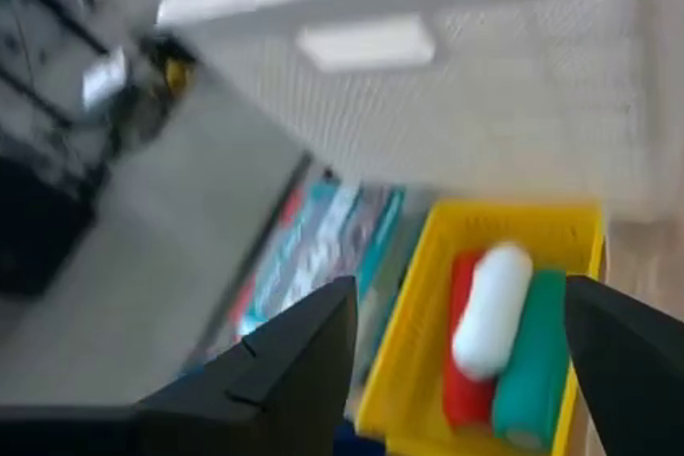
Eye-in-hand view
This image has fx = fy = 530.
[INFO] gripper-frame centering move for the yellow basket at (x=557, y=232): Right: 8 cm, down: 7 cm
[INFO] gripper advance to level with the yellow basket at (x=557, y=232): 20 cm
